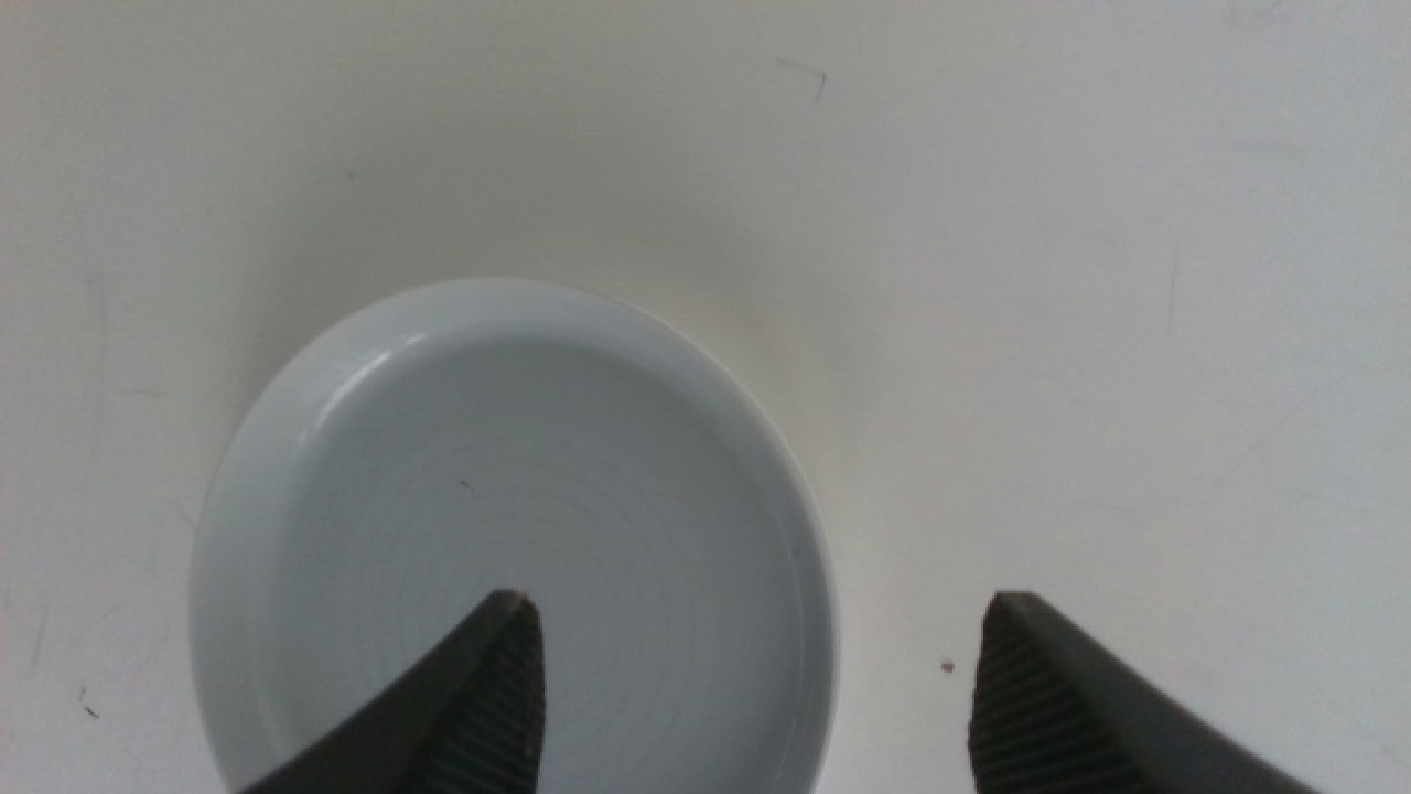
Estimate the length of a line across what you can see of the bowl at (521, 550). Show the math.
Actual size ~ 16.5 cm
Edges: (195, 537), (819, 537)
Size in the image = 819 - 195 = 624 px
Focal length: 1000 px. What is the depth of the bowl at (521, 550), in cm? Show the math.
Distance from the camera = focal length * actual size / size in the image = 1000 * 16.5 / 624 = 26.4 cm
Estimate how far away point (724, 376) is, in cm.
25.7
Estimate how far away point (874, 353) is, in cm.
26.6
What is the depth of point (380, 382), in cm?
27.1
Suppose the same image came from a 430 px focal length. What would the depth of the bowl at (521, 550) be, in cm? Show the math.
Distance from the camera = focal length * actual size / size in the image = 430 * 16.5 / 624 = 11.4 cm
